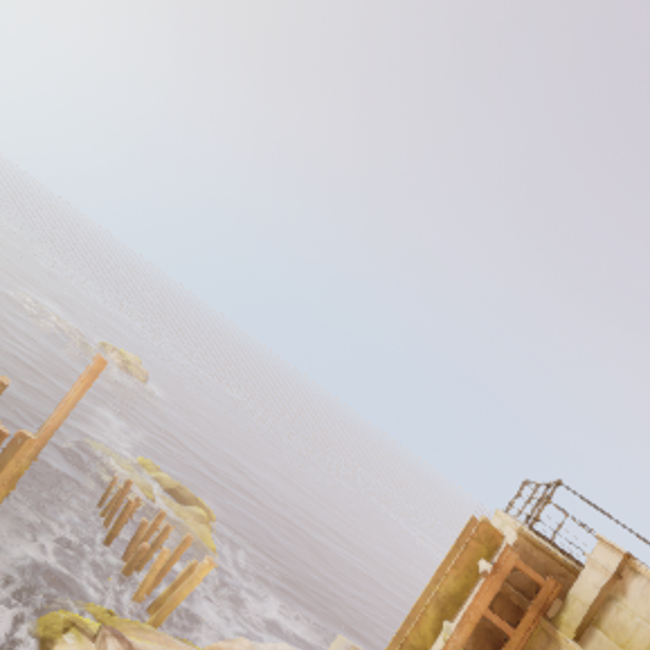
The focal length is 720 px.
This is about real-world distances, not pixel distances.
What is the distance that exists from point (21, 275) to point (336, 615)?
45.1 metres

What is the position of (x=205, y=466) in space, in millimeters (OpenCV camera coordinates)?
(-8215, 8916, 48529)

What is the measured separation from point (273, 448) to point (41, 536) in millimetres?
59158

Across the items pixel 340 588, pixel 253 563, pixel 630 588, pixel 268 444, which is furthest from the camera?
pixel 268 444

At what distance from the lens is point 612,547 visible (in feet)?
41.1

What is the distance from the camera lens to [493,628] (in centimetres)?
1316

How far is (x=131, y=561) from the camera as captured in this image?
71.2 ft

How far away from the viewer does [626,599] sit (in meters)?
12.1

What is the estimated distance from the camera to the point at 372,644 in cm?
3911

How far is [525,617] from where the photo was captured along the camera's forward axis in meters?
12.8

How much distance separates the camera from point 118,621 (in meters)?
18.5

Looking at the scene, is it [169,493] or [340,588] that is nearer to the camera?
[169,493]

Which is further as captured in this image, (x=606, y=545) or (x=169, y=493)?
(x=169, y=493)

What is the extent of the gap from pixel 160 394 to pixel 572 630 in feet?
172

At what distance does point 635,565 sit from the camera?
1222cm

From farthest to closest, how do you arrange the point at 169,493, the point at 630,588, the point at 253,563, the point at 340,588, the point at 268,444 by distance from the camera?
the point at 268,444, the point at 340,588, the point at 253,563, the point at 169,493, the point at 630,588

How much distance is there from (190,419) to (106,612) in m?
42.4

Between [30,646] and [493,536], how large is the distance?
31.9ft

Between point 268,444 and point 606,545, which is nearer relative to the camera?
point 606,545

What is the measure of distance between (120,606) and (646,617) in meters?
15.7

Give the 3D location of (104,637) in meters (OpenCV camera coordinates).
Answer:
(-4.75, 6.38, 15.71)

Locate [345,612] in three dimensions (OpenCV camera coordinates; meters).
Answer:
(0.53, 14.43, 40.81)

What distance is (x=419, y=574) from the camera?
7226cm
